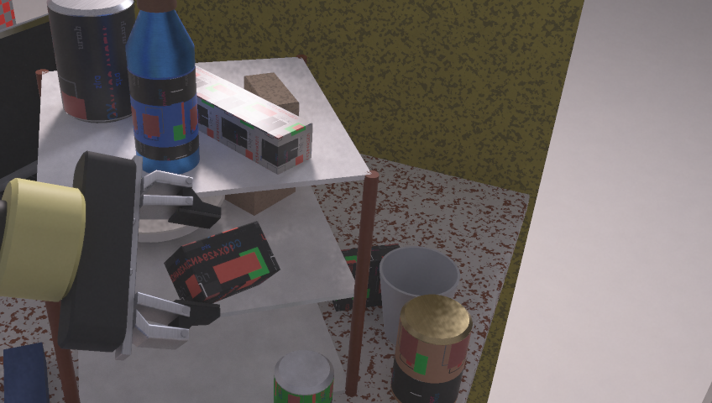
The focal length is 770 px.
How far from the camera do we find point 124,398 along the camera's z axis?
80.1 cm

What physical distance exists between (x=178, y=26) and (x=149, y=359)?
15.92 inches

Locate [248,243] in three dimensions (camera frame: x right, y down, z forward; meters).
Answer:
(-0.073, 0.029, 0.525)

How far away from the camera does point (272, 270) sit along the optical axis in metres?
0.527

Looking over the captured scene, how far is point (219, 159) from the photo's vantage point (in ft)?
2.247

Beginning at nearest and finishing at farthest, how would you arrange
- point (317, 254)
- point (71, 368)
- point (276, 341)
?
point (71, 368) < point (317, 254) < point (276, 341)

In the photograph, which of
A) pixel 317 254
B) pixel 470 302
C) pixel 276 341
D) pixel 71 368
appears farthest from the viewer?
pixel 470 302

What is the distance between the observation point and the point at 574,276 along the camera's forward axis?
2.064 metres

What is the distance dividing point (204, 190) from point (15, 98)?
0.578 metres

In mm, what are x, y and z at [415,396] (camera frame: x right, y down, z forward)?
(61, 202, 801)

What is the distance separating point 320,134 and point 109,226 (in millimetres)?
293

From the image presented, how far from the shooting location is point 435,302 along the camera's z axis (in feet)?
2.627

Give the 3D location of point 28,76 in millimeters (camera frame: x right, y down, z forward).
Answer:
(-463, -176, 1091)

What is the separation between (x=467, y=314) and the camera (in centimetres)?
78.9

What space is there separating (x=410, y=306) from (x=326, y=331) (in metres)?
0.151

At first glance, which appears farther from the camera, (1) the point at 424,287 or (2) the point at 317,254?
(1) the point at 424,287

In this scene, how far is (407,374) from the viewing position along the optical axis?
2.600 ft

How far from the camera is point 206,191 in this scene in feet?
2.103

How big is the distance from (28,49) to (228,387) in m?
0.582

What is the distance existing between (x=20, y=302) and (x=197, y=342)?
0.741 ft

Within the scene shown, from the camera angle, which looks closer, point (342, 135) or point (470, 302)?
point (342, 135)

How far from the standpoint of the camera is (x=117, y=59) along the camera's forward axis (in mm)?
694

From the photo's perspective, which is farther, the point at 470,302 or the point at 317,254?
the point at 470,302
